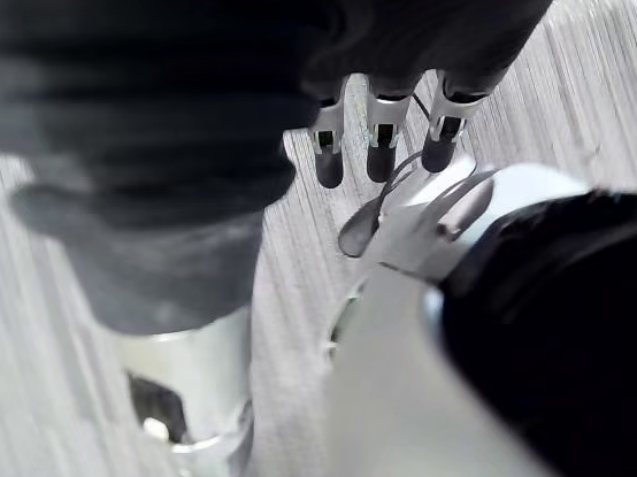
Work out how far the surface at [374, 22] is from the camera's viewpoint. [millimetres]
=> Close to 69mm.
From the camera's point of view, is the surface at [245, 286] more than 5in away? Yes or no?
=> No
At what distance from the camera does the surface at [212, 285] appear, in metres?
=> Roughly 0.066m from the viewpoint.
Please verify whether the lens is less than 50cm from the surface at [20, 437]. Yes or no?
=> No
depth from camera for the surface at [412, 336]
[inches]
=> That's 3.9in.
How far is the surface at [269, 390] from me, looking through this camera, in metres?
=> About 0.639m from the camera.
